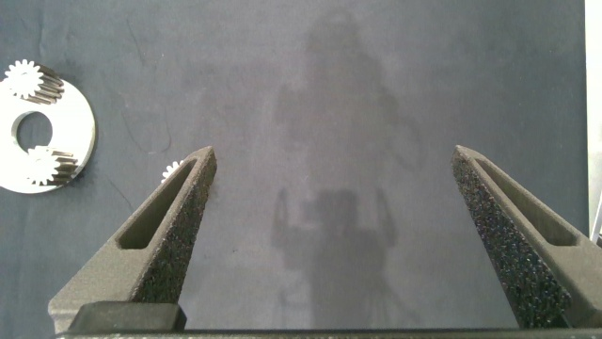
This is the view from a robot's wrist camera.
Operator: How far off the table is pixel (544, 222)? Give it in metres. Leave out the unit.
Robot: 0.248
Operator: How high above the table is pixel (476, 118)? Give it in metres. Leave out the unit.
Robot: 0.000
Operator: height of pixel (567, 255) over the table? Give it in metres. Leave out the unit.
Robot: 0.261
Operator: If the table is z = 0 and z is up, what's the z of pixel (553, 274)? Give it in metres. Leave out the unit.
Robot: 0.263
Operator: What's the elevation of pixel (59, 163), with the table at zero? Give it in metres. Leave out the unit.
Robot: 0.034
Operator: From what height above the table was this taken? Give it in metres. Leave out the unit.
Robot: 0.338
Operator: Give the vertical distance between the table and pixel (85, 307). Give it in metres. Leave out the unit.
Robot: 0.278
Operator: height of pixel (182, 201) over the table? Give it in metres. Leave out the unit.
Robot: 0.247
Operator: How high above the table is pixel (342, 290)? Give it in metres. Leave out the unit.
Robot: 0.000
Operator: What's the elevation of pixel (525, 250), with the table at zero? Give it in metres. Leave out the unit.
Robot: 0.255
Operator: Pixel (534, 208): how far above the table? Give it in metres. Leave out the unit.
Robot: 0.245
